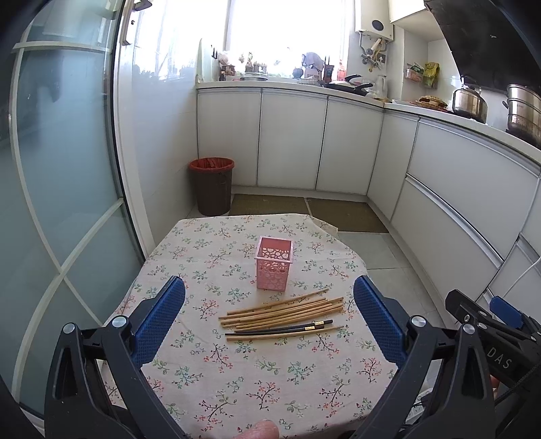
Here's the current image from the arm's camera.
* **chopsticks pixel:** <284, 316>
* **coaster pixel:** not in frame
* **pink holder pixel:** <273, 263>
